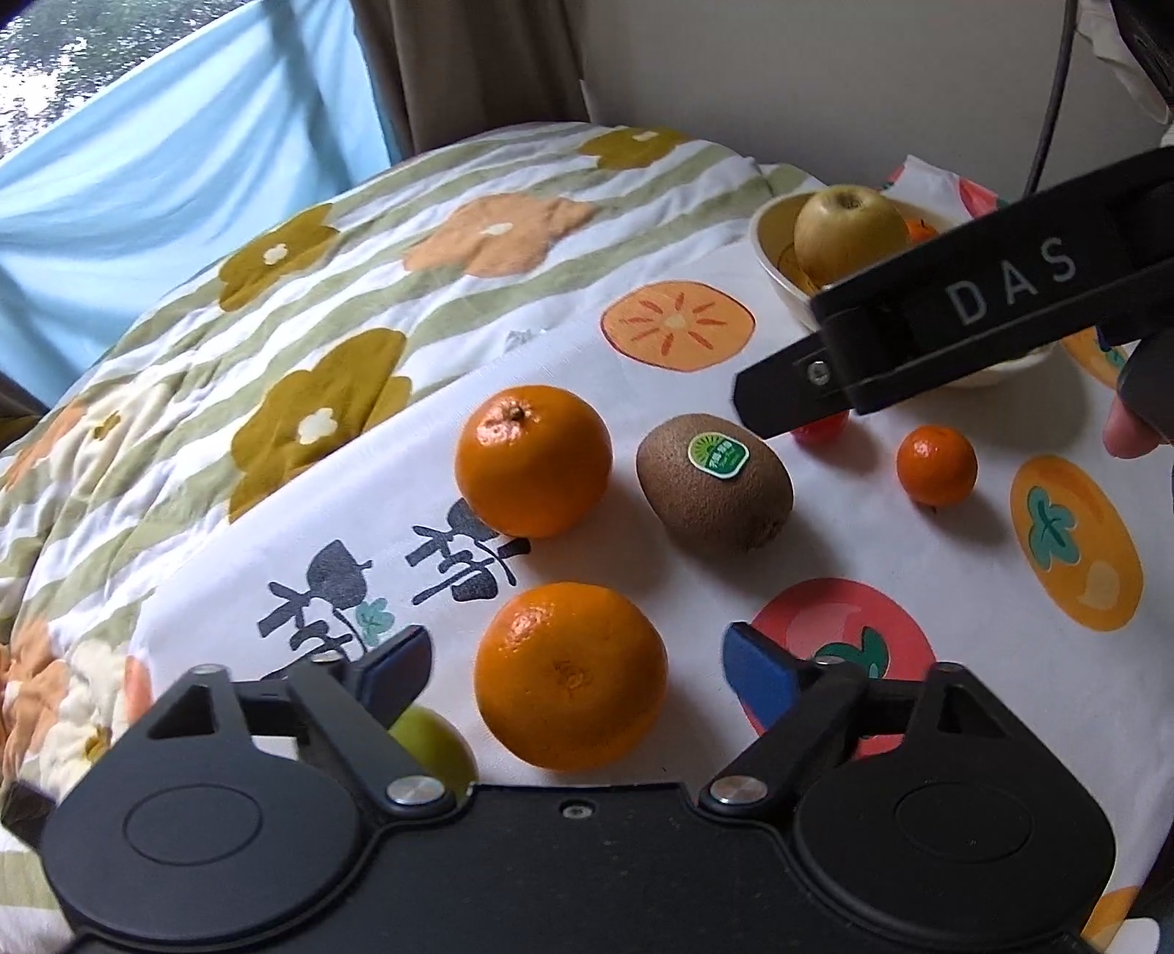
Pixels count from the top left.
[INFO] required jaw opening for the orange seen at (572, 667): 57 millimetres
[INFO] farther from viewpoint the green apple seen at (425, 733) vs the sticker seen at (715, 455): the sticker
[INFO] depth of the orange seen at (572, 667): 144 millimetres
